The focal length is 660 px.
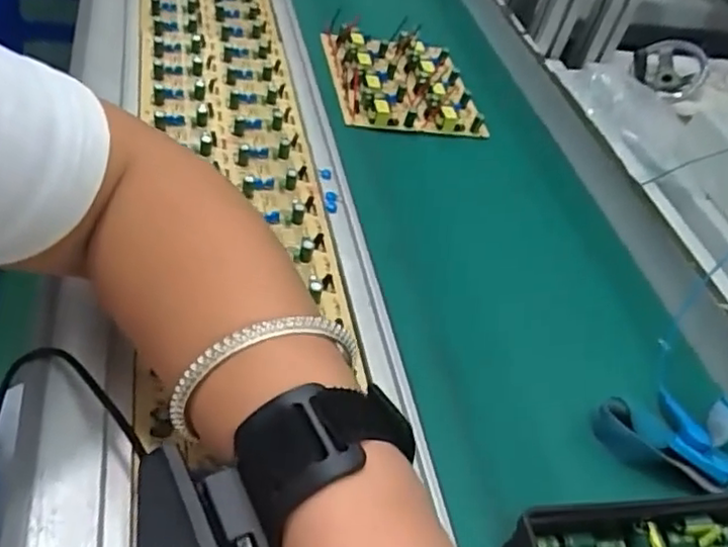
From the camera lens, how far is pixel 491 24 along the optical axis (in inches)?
30.63

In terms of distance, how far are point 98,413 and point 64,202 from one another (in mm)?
107

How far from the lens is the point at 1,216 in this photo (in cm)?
24.1

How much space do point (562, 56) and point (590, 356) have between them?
593 millimetres

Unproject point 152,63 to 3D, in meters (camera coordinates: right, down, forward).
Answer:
(-0.171, -0.169, 0.531)

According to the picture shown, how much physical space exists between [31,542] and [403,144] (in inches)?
14.73

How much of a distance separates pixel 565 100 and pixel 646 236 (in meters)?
0.138

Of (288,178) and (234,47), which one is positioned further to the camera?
(234,47)

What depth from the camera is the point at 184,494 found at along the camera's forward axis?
0.688 ft

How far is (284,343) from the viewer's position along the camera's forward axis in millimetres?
233

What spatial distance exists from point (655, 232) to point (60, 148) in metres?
0.384

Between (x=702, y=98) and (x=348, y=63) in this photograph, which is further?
(x=702, y=98)

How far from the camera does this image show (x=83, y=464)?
28.8 centimetres

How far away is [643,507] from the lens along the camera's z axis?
0.289m

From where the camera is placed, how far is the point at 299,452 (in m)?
0.193

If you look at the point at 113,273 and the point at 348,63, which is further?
the point at 348,63

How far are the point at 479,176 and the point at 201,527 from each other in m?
0.385

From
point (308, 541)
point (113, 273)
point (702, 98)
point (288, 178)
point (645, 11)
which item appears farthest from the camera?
point (645, 11)

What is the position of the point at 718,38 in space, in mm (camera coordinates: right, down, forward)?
(651, -431, 1231)

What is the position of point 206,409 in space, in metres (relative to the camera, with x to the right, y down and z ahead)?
(-0.056, 0.049, 0.235)

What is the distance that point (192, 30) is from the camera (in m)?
0.594

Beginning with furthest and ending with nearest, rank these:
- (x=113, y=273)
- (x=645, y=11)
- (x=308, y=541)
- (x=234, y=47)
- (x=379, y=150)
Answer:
1. (x=645, y=11)
2. (x=234, y=47)
3. (x=379, y=150)
4. (x=113, y=273)
5. (x=308, y=541)

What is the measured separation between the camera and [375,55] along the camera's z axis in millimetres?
590
